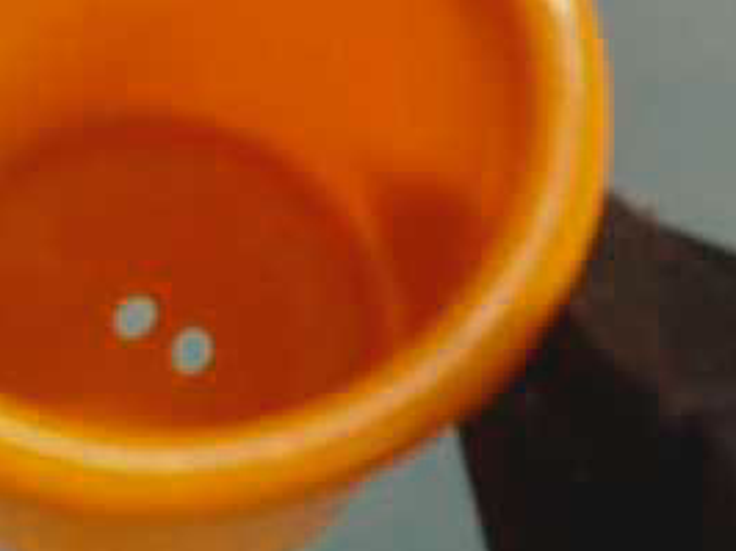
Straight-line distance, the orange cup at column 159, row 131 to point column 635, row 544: 2.5 inches.
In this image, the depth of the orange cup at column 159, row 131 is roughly 6.1 inches.
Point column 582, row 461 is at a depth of 4.8 inches.
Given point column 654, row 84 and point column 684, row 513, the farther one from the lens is point column 654, row 84.
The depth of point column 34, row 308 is 6.1 inches.
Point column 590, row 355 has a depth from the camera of 4.4 inches.
